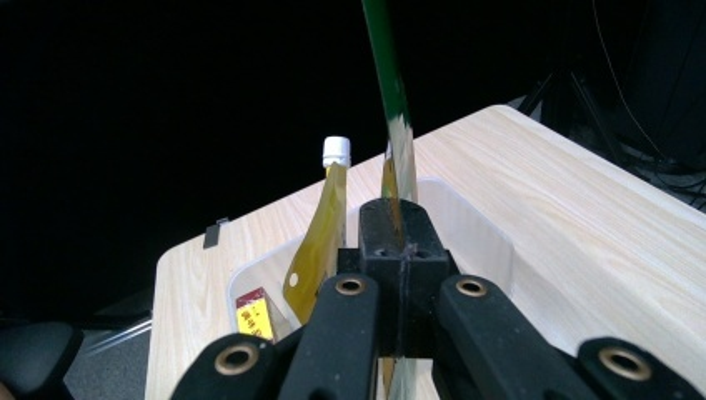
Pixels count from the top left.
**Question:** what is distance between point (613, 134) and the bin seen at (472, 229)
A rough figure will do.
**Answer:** Just about 129 centimeters.

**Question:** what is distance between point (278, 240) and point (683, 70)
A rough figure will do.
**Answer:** Just about 130 centimeters.

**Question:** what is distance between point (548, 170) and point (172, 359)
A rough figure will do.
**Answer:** Just about 51 centimeters.

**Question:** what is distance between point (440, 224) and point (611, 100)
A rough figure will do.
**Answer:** Just about 124 centimeters.

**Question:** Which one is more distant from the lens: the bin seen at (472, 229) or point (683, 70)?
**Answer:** Point (683, 70) is further.

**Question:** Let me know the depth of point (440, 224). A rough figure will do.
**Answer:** Roughly 40 centimeters from the viewpoint.

